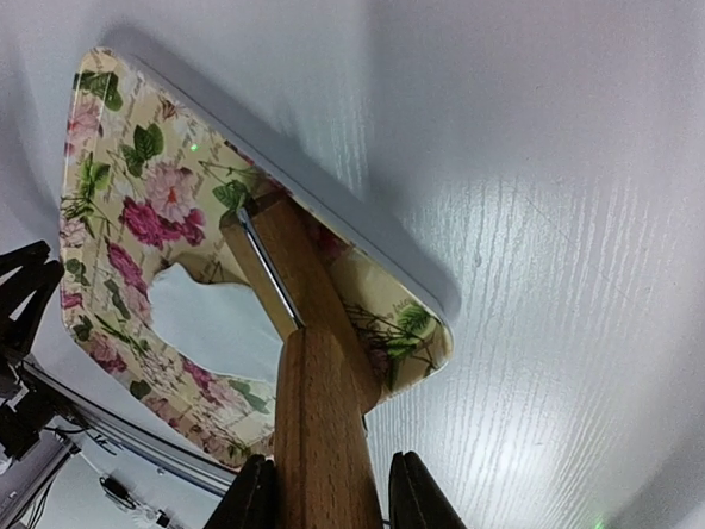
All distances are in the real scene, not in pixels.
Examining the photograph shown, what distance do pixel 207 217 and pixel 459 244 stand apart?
0.368 feet

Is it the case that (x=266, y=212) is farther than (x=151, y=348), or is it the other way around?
(x=151, y=348)

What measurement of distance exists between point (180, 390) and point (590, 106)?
0.324 metres

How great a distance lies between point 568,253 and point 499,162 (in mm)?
42

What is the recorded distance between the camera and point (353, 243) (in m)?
0.155

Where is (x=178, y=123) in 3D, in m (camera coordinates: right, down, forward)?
(-0.074, -0.060, 0.156)

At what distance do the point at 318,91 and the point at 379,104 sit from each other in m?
0.022

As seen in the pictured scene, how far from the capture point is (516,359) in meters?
0.169

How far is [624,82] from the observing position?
96 mm

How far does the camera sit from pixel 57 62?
16.4 cm

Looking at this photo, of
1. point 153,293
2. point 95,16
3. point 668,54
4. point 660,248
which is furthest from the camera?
point 153,293

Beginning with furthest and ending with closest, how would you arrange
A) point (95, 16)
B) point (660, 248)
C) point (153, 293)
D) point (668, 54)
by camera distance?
point (153, 293)
point (95, 16)
point (660, 248)
point (668, 54)

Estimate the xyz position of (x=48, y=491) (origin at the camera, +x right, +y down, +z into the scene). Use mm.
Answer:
(-701, 530, 667)

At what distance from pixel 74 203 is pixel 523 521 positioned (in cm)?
38.6

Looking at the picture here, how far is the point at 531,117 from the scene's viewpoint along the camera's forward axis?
11.4 cm

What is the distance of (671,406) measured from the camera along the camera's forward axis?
15.1cm

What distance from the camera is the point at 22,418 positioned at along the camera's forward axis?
47.5 cm

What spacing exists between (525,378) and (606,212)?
88 mm

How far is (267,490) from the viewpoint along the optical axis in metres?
0.074

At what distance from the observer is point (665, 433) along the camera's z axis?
161mm

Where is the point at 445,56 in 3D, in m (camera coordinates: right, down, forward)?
(0.029, -0.063, 0.113)

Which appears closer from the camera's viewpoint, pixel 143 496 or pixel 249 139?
pixel 249 139
